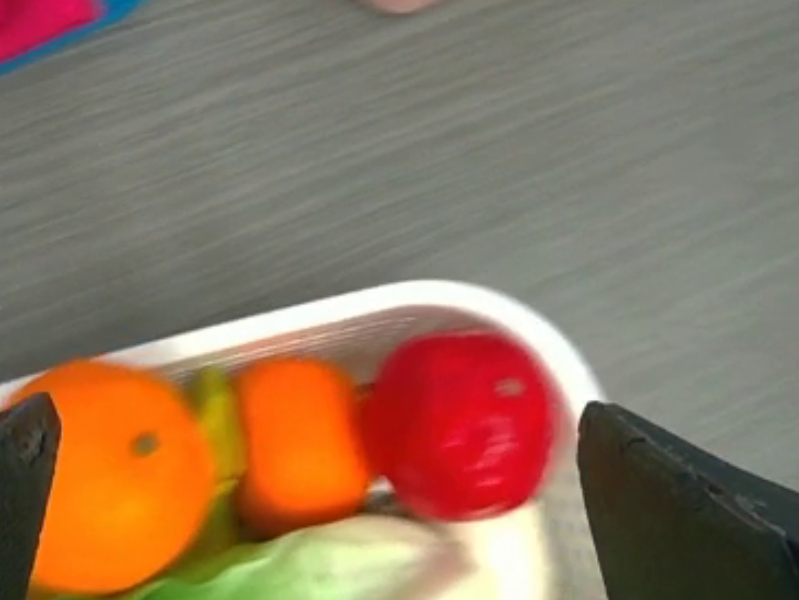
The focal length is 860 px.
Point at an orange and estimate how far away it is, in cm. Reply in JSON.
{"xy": [132, 478], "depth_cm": 26.1}
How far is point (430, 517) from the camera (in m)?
0.324
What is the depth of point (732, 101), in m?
0.452
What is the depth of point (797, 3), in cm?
46.2
